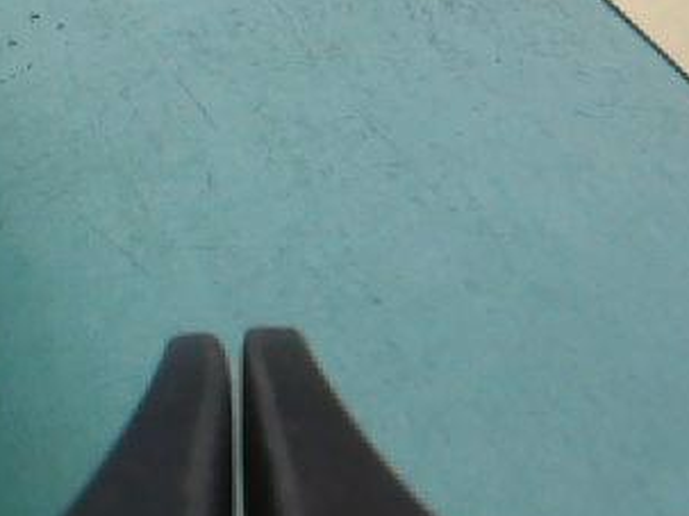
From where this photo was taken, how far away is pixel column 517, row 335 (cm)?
30.0

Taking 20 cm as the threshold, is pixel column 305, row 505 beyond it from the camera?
No.

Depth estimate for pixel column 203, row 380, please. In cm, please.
10.4

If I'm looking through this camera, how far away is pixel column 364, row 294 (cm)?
30.6

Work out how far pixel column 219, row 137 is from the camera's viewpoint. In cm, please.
33.5

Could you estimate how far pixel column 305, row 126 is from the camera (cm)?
33.8

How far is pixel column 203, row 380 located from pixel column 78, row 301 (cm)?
20.8

